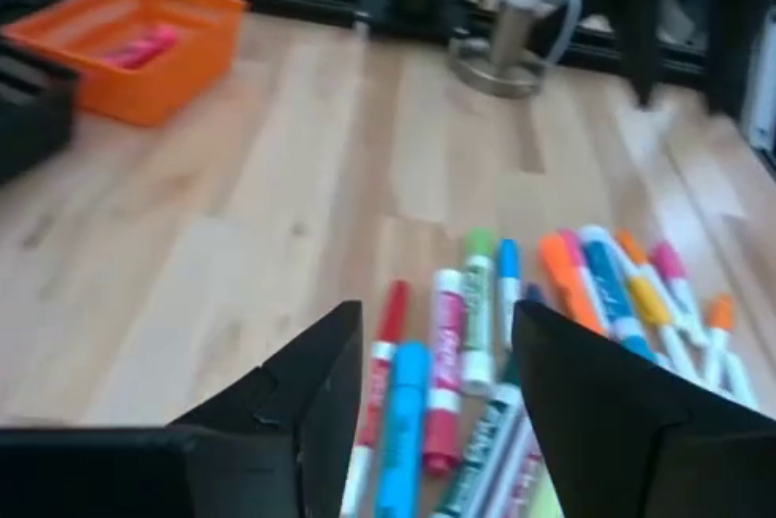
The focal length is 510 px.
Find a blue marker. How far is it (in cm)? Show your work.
Pixel: (412, 360)
Opposite edges: (383, 428), (422, 432)
Apparent span = sqrt((422 - 383)**2 + (432 - 428)**2) = 39 px
Actual span ~ 1.9 cm
Distance = focal length * actual span / apparent span = 510 * 1.9 / 39 = 24.8 cm
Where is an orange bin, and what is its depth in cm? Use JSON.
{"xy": [78, 29], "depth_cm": 41.5}
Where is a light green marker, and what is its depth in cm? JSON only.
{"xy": [479, 360], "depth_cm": 27.8}
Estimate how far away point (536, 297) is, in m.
0.326
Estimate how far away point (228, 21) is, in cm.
44.7
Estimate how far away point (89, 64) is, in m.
0.366
